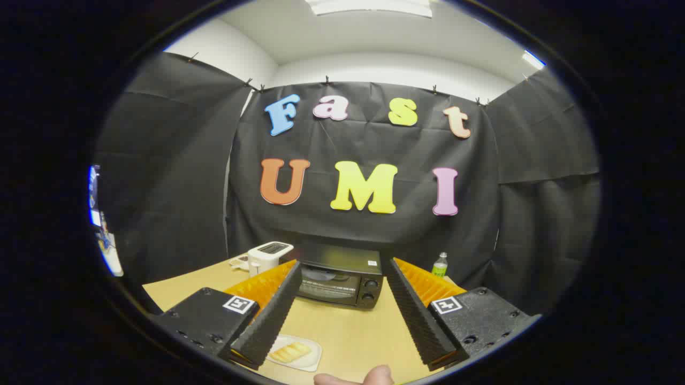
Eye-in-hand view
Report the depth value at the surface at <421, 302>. The surface at <421, 302> is at a depth of 7.7 centimetres.
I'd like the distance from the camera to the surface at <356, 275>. Relative to the camera, the surface at <356, 275> sits at a depth of 47.0 centimetres.
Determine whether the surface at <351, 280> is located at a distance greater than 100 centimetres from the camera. nope
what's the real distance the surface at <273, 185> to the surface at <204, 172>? The distance from the surface at <273, 185> to the surface at <204, 172> is 48.5 centimetres.
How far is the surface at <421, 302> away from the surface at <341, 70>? distance from the surface at <421, 302> to the surface at <341, 70> is roughly 163.2 centimetres
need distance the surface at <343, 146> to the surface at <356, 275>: The distance from the surface at <343, 146> to the surface at <356, 275> is 79.5 centimetres.
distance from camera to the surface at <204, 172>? The estimated depth of the surface at <204, 172> from the camera is 79.2 centimetres.
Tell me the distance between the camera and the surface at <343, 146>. In camera coordinates, the surface at <343, 146> has a depth of 97.3 centimetres.
